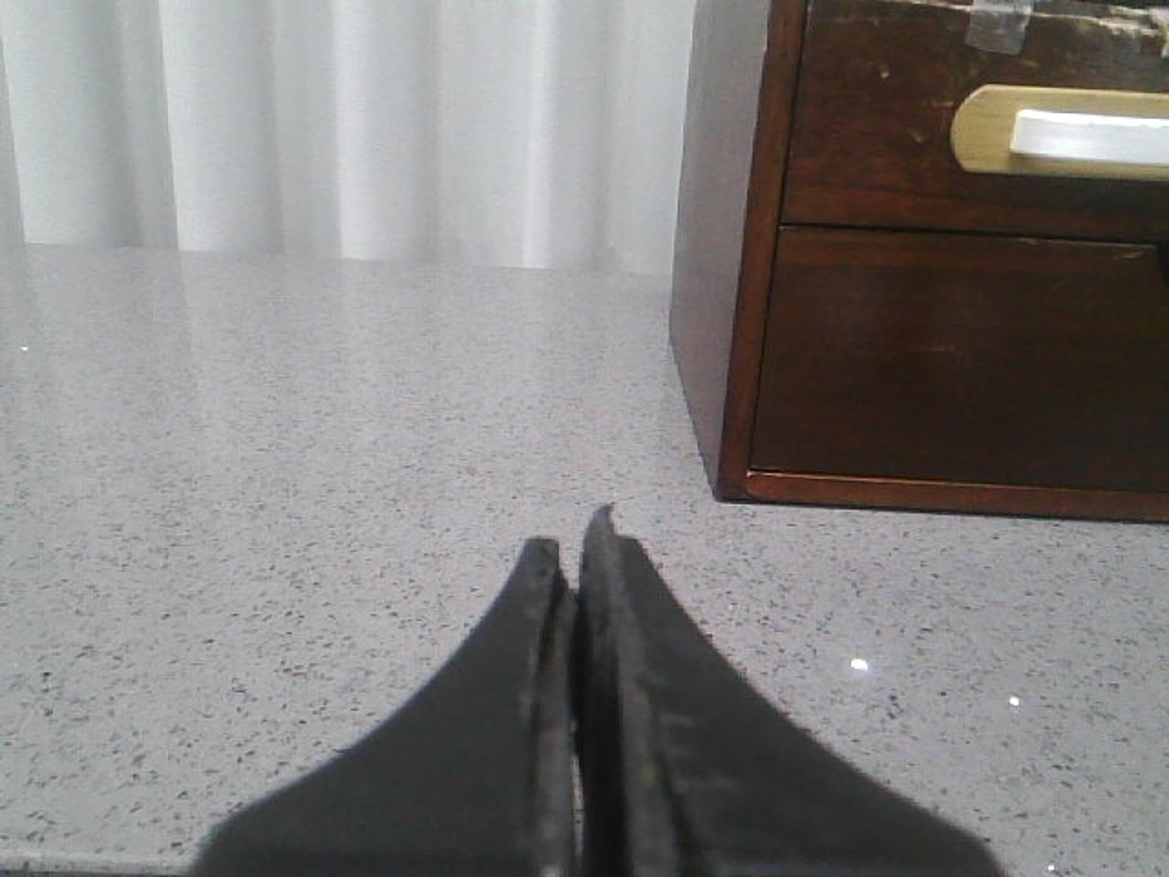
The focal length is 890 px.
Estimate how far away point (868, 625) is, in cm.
29.5
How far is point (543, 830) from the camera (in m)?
0.061
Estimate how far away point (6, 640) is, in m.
0.272
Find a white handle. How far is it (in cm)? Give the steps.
Position in the image: (1045, 136)
Endpoints: (1088, 162), (1092, 116)
Apparent span = √((1092 - 1088)² + (162 - 116)²) = 46 px
Physical span ≈ 1.5 cm
Distance from the camera = focal length · physical span / apparent span = 890 · 1.5 / 46 = 29.0 cm
